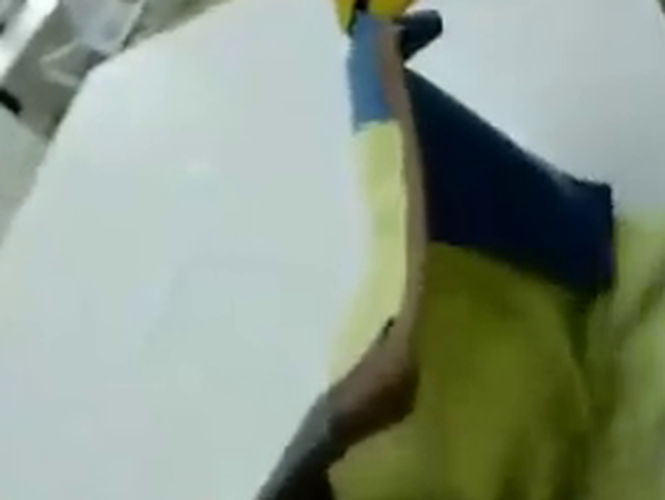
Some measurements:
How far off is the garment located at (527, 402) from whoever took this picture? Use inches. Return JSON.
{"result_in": 12.0}

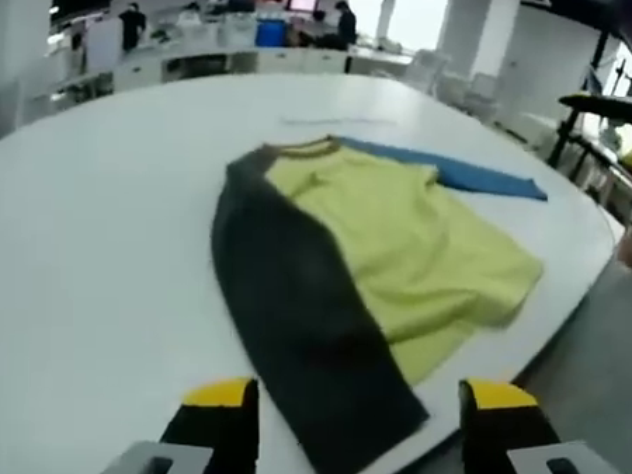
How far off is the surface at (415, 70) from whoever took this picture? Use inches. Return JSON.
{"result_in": 91.8}

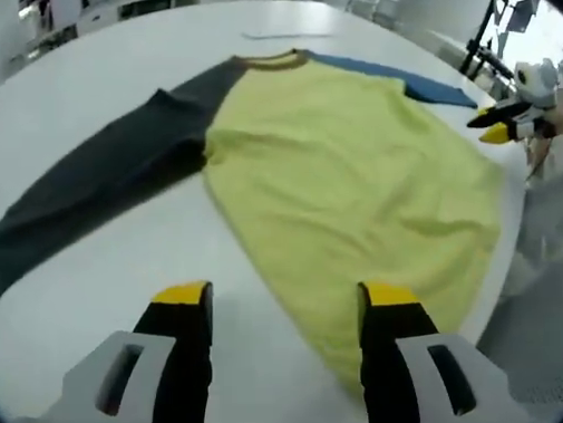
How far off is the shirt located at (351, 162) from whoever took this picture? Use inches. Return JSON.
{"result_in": 8.3}

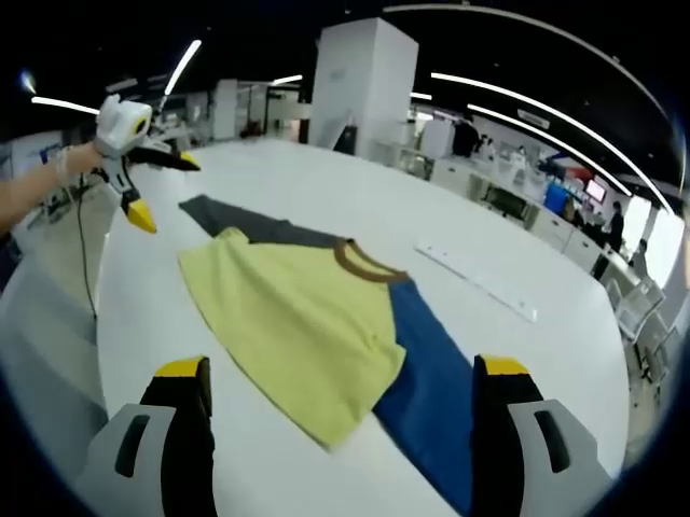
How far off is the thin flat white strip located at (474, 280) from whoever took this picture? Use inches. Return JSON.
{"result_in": 15.1}

